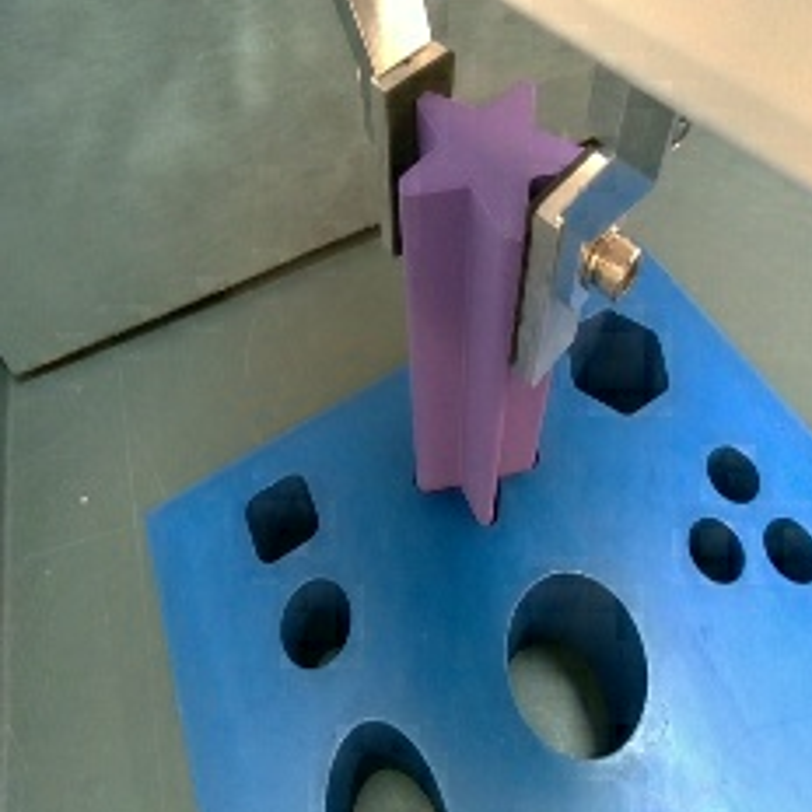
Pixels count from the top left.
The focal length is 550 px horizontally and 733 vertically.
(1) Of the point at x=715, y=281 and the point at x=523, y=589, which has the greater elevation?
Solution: the point at x=523, y=589
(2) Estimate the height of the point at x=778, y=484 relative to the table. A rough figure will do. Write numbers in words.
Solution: five centimetres
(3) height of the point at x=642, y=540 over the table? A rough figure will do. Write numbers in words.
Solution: five centimetres
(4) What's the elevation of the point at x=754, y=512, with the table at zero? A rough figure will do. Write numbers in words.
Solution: five centimetres
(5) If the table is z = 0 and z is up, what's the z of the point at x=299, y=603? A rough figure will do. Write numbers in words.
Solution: four centimetres
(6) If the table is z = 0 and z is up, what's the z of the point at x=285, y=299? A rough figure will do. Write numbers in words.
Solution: zero centimetres
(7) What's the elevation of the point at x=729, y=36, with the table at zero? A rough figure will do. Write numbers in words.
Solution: nineteen centimetres
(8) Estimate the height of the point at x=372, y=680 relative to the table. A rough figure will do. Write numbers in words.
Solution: five centimetres
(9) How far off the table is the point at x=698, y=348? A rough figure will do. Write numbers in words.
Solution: five centimetres
